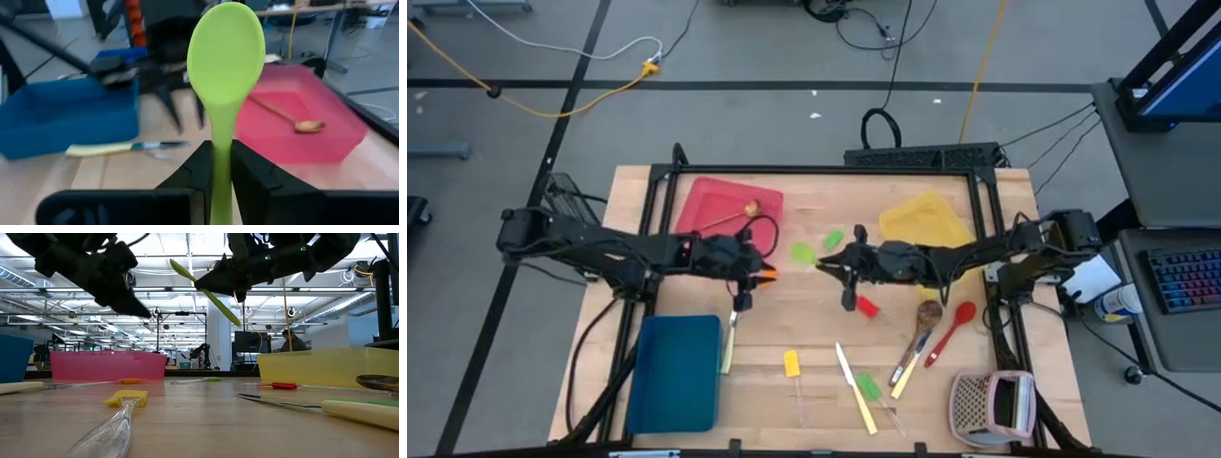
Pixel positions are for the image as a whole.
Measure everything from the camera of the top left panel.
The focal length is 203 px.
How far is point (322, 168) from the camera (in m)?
0.314
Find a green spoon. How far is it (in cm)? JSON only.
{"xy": [225, 56], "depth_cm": 8.4}
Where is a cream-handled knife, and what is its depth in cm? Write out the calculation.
Pixel: (119, 148)
Opposite edges: (65, 151), (189, 144)
Apparent size = √((189 - 65)² + (151 - 144)²) = 124 px
Real size ≈ 21.6 cm
Distance from the camera = focal length × real size / apparent size = 203 × 21.6 / 124 = 35.4 cm
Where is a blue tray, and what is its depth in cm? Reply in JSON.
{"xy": [62, 116], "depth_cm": 46.3}
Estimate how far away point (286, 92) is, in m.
0.506
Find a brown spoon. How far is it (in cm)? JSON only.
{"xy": [288, 117], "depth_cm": 42.0}
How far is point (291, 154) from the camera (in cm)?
30.8
